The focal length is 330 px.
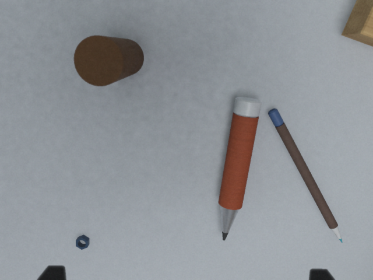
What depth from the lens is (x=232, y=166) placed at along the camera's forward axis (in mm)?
233

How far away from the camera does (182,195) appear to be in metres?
0.259

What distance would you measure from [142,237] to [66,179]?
0.077 metres

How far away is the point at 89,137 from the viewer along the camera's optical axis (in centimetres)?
24.8

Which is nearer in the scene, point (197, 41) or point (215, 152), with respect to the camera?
point (197, 41)

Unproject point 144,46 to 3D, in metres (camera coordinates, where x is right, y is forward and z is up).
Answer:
(-0.029, 0.229, 0.064)

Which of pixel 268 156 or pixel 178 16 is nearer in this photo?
pixel 178 16

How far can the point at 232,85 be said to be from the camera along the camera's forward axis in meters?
0.235

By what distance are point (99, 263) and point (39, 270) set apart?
0.172 feet

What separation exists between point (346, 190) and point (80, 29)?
22.8cm

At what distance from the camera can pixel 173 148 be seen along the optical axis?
0.249 m

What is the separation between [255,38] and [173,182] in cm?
12.0

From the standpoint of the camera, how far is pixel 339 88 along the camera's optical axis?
0.764 ft

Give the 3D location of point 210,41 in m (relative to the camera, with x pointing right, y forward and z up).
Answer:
(0.017, 0.227, 0.067)

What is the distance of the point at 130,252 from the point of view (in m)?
0.274

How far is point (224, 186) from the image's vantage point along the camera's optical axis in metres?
0.240
